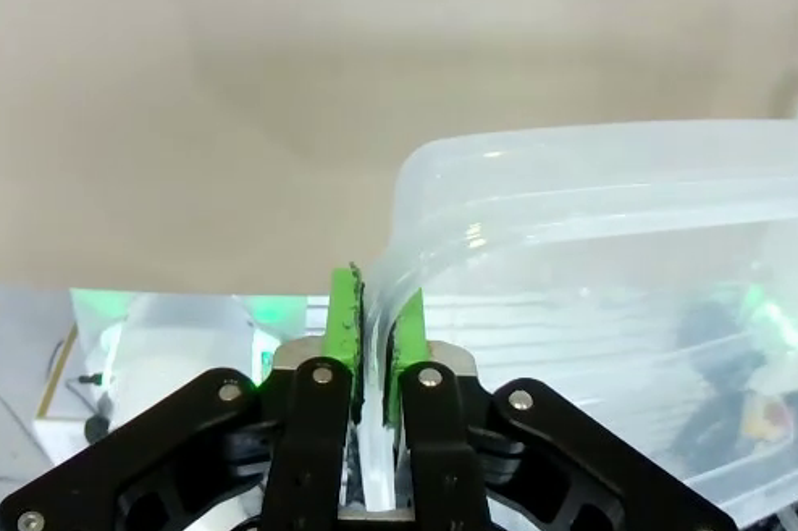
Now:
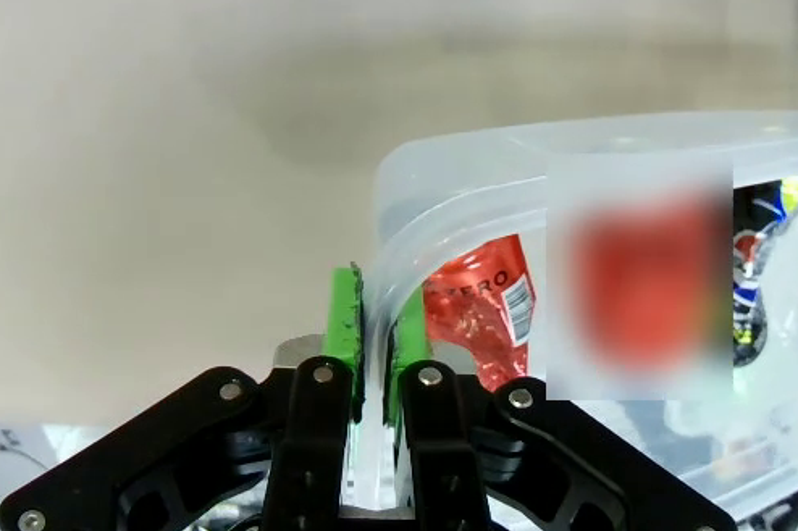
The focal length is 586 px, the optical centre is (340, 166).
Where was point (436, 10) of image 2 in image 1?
out of view
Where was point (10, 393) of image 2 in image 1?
[100, 244]
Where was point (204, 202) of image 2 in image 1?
[442, 11]
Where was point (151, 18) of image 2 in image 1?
out of view
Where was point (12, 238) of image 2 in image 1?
[183, 23]
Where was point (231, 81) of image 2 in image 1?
out of view
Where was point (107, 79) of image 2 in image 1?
out of view
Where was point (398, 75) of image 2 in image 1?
out of view
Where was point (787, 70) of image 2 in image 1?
out of view
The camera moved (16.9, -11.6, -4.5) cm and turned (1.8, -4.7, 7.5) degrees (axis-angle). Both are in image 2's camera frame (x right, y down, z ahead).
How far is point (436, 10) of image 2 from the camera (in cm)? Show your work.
Same point in image 1: out of view, so can't triangulate
Estimated depth: about 35.1 cm
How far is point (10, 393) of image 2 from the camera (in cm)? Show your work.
Same point in image 1: (100, 244)
Lens distortion: too large to triangulate
Estimated depth: about 44.1 cm
